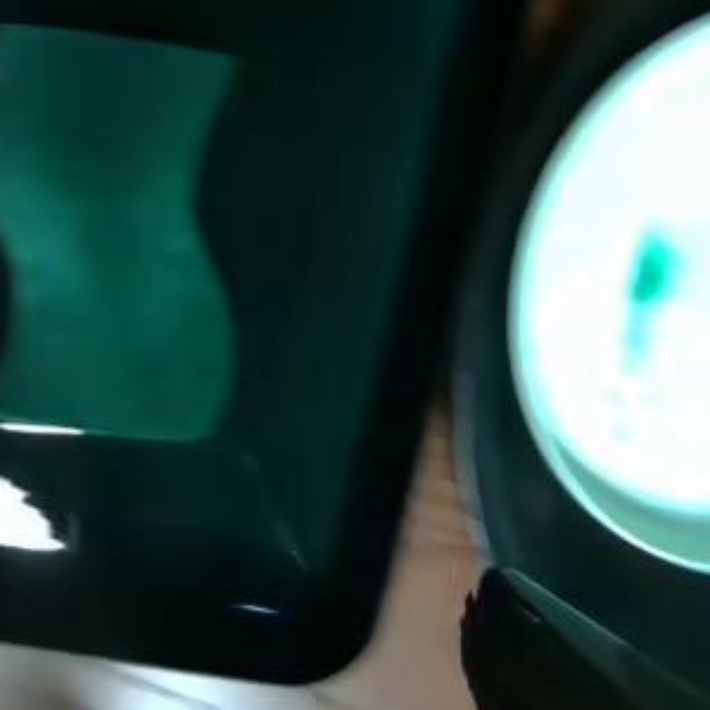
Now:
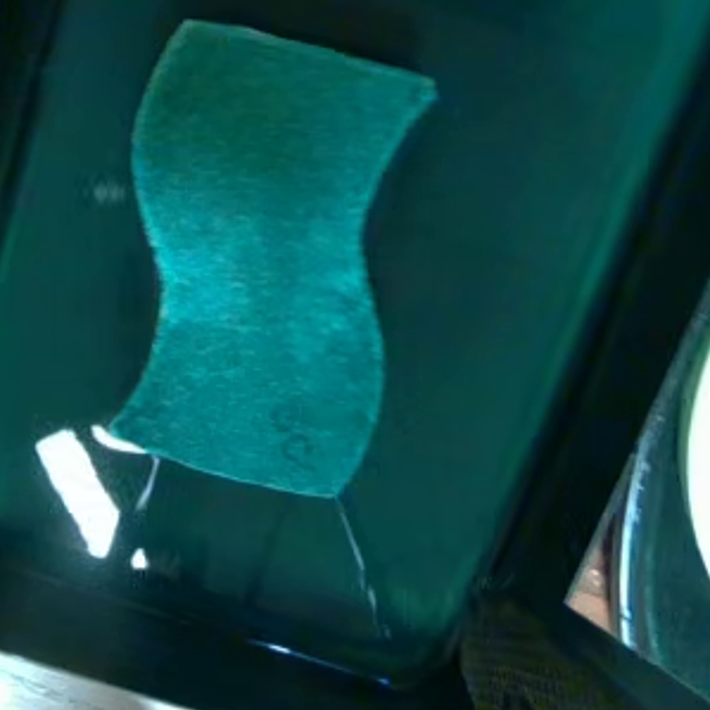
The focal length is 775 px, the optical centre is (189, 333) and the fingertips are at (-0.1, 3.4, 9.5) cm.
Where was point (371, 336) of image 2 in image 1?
[213, 292]
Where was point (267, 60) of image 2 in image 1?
[78, 54]
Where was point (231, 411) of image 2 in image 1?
[93, 374]
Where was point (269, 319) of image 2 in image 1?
[115, 287]
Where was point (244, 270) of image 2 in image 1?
[86, 245]
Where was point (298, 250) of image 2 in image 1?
[132, 222]
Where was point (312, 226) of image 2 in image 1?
[142, 200]
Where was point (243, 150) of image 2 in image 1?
[69, 139]
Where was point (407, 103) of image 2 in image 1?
[212, 79]
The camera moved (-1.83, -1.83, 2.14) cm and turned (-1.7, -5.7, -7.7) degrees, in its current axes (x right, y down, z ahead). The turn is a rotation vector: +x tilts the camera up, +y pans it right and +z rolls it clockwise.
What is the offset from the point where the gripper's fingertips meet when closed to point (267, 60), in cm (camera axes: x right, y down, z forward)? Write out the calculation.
Same point in image 1: (78, 54)
Lens distortion: small
Without the rotation = (78, 54) rotated by (1.7, 5.7, 7.7) degrees = (195, 23)
Disparity in x = 195 - 267 = -72 px
Pixels from centre = 195 - 189 = 6 px
Depth = (focal length * move right - pixels from centre * move ahead) / disparity = (775 * (-1.83) - 6 * 2.14) / (-72) = (-1418.25 - 12.84) / (-72) = -1431.09 / (-72) = 19.9 cm
Right of the camera = (x - centre x) * depth / focal length = (267 - 189) * 19.9 / 775 = 2.0 cm
Down from the camera = (y - centre y) * depth / focal length = (60 - 333) * 19.9 / 775 = -7.0 cm
Offset = (right, down, depth) - fingertips = (2.0, -7.0, 19.9) - (-0.1, 3.4, 9.5) = (2.1, -10.4, 10.4) cm
Between the fingers? no
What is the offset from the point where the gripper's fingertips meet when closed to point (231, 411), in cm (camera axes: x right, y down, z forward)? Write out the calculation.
Same point in image 1: (93, 374)
Lens distortion: small
Without the rotation = (93, 374) rotated by (1.7, 5.7, 7.7) degrees = (167, 343)
Disparity in y = 343 - 411 = -68 px
Pixels from centre = 343 - 333 = 10 px
Depth = (focal length * move down - pixels from centre * move ahead) / disparity = (775 * (-1.83) - 10 * 2.14) / (-68) = (-1418.25 - 21.4) / (-68) = -1439.65 / (-68) = 21.2 cm
Right of the camera = (x - centre x) * depth / focal length = (231 - 189) * 21.2 / 775 = 1.1 cm
Down from the camera = (y - centre y) * depth / focal length = (411 - 333) * 21.2 / 775 = 2.1 cm
Offset = (right, down, depth) - fingertips = (1.1, 2.1, 21.2) - (-0.1, 3.4, 9.5) = (1.2, -1.3, 11.7) cm
Between the fingers? no
